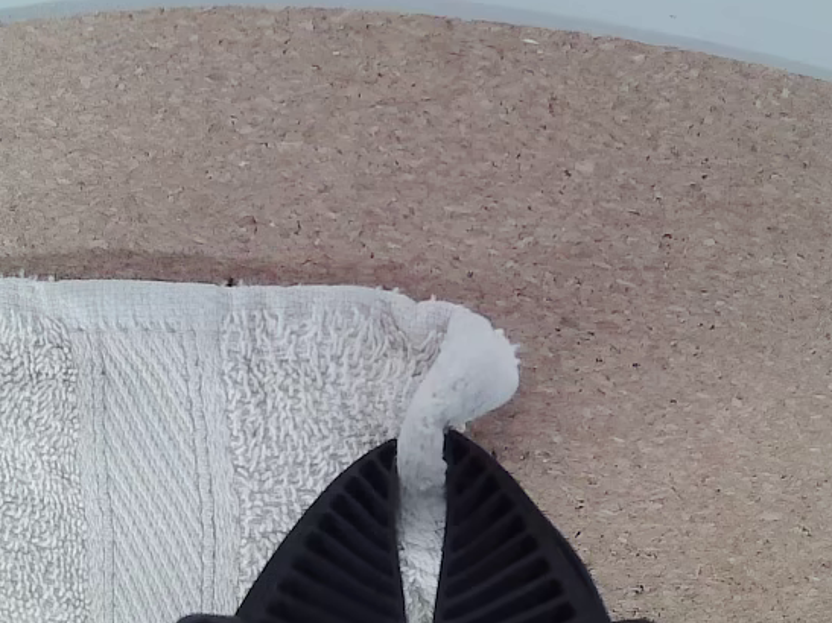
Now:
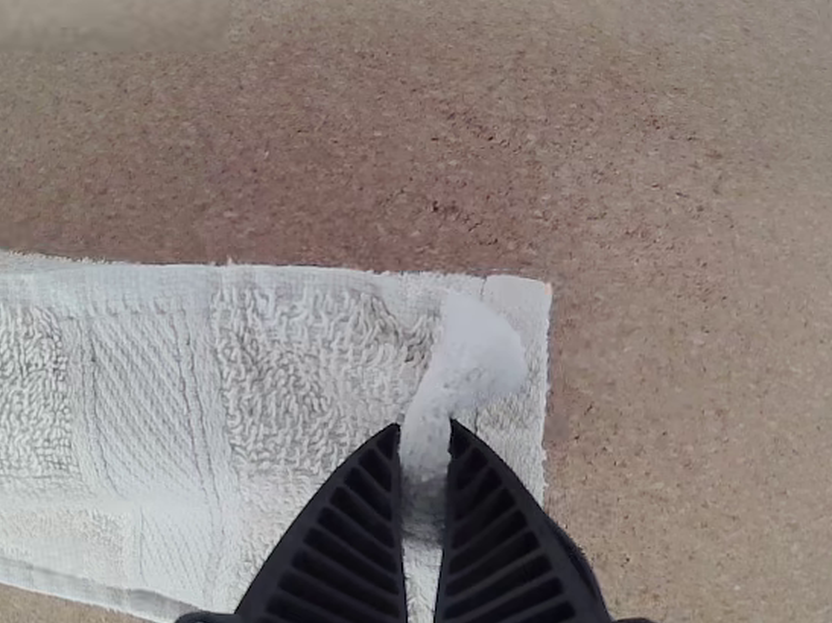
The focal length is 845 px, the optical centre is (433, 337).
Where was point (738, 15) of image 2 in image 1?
out of view
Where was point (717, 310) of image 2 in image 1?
out of view
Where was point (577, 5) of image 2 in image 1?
[676, 447]
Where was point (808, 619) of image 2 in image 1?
out of view
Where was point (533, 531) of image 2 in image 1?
on the gripper
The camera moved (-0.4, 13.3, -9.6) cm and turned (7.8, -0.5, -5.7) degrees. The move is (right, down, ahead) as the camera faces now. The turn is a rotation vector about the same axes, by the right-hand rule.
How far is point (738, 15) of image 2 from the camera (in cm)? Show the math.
Same point in image 1: out of view, so can't triangulate
Depth ≈ 22.1 cm
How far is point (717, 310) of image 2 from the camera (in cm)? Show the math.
Same point in image 1: out of view, so can't triangulate
Depth ≈ 20.7 cm
